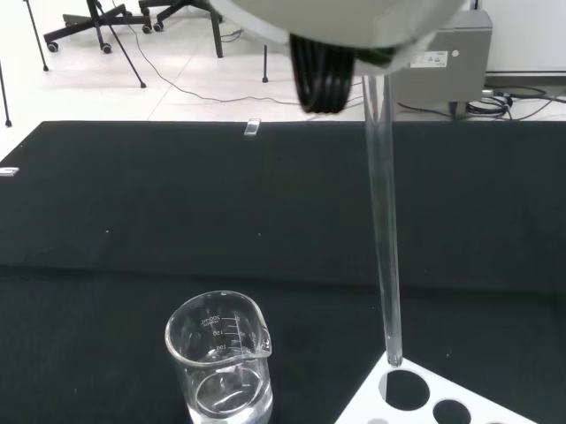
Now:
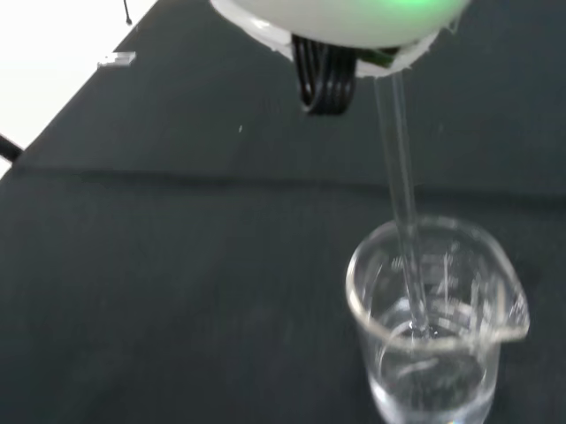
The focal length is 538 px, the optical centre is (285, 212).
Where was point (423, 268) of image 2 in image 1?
[222, 326]
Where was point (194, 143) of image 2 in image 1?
[67, 243]
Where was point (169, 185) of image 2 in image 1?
[43, 277]
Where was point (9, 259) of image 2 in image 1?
out of view
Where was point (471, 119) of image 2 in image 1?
[280, 227]
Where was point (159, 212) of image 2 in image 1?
[34, 298]
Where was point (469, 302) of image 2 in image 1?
[251, 348]
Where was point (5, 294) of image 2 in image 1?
out of view
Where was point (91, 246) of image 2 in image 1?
out of view
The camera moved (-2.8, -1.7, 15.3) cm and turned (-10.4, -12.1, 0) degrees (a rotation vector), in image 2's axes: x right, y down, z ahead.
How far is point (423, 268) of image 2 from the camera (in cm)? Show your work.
In image 1: (222, 326)
Lens distortion: small
Without the rotation = (222, 326) rotated by (10.4, 12.1, 0) degrees = (336, 226)
Disparity in x = 336 - 423 = -87 px
Pixels from centre = 336 - 285 = 51 px
Depth = (focal length * move right - pixels from centre * move ahead) / disparity = (538 * (-2.8) - 51 * 15.3) / (-87) = (-1506.4 - 780.3) / (-87) = -2286.7 / (-87) = 26.3 cm
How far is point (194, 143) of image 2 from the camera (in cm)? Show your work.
In image 1: (67, 243)
Lens distortion: small
Without the rotation = (67, 243) rotated by (10.4, 12.1, 0) degrees = (190, 146)
Disparity in x = 190 - 194 = -4 px, too small to triangulate
Depth by eye: about 49.8 cm
